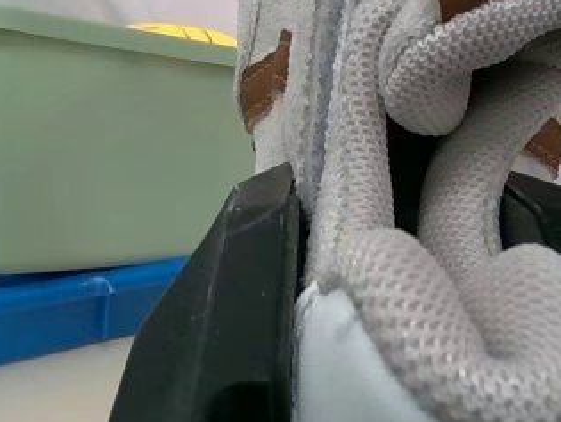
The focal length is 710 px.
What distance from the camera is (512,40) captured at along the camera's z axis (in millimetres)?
63

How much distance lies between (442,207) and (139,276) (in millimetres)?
392

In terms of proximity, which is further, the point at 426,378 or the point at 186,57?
the point at 186,57

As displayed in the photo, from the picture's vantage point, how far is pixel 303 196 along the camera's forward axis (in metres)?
0.07

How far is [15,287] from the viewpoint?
41.6 cm

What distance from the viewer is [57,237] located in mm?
422

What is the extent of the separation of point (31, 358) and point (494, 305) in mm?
429

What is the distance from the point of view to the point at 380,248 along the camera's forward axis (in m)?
0.06

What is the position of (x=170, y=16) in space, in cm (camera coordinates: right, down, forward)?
(-10.1, -17.8, 63.2)

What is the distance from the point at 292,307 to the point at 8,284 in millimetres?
398

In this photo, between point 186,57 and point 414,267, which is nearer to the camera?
point 414,267

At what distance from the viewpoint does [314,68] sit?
7.3 cm

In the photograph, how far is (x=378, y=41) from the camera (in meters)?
0.07

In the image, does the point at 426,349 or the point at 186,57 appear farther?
the point at 186,57

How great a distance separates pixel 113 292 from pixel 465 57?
400 millimetres

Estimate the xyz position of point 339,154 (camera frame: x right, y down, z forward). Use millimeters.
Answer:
(6, -6, 69)

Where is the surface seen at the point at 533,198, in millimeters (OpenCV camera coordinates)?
(27, -1, 74)

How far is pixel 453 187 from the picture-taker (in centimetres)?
7.1

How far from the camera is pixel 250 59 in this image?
117mm
